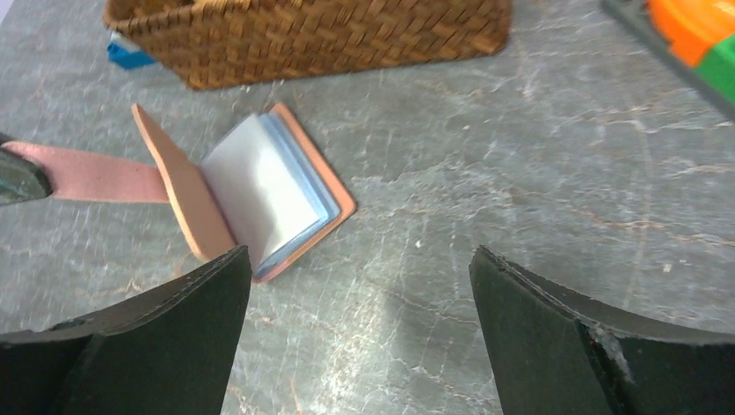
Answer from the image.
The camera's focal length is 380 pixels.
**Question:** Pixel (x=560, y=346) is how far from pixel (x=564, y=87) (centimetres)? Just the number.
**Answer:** 17.8

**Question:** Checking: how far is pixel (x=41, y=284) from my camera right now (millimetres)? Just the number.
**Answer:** 329

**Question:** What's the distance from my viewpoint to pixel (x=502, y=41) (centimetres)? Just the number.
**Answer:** 22.7

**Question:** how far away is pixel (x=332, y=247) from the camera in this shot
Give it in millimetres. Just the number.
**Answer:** 238

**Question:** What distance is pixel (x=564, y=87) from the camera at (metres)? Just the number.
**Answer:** 0.214

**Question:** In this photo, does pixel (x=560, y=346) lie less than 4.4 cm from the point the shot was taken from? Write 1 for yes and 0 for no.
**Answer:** 0

